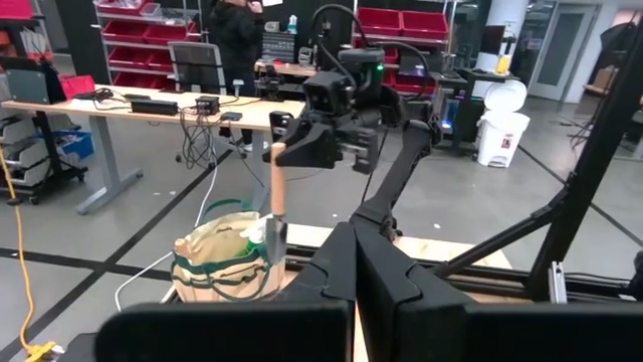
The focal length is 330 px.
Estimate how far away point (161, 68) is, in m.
4.557
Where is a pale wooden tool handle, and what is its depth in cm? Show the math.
Position in the image: (277, 194)
Endpoints: (277, 215), (278, 143)
Span in pixels = sqrt((278 - 277)^2 + (215 - 143)^2) = 72 px
Real span: about 9.4 cm
Depth = focal length * real span / span in pixels = 330 * 9.4 / 72 = 43.1 cm
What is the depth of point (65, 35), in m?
4.447
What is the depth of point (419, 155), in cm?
73.6
